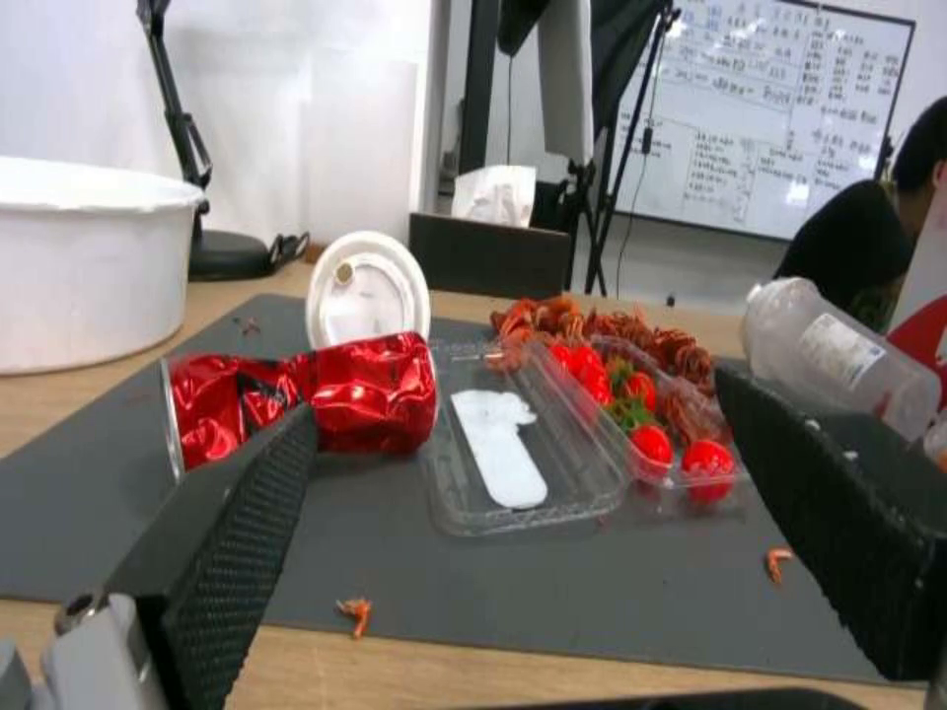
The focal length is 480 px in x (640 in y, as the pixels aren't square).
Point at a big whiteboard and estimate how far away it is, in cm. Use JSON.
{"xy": [779, 108], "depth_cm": 239.7}
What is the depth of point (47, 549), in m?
0.19
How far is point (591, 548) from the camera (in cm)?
23.3
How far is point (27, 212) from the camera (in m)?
0.28
